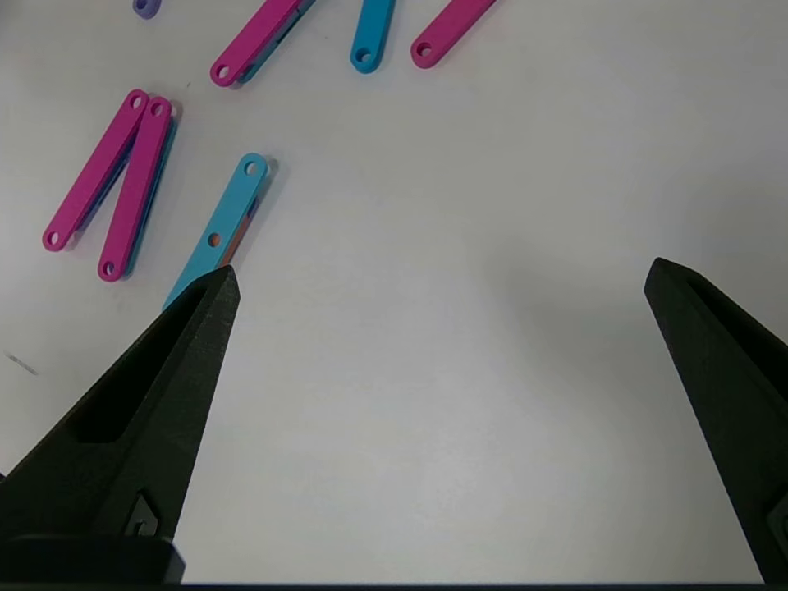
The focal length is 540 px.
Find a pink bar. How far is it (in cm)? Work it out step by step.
Pixel: (107, 154)
Endpoints: (49, 249), (145, 92)
Apparent span = √((145 - 49)² + (249 - 92)²) = 184 px
Physical span ≈ 12.8 cm
Depth = focal length × physical span / apparent span = 540 × 12.8 / 184 = 37.6 cm
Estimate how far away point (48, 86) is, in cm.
40.9
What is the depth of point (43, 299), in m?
0.38
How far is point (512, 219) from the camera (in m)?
0.29
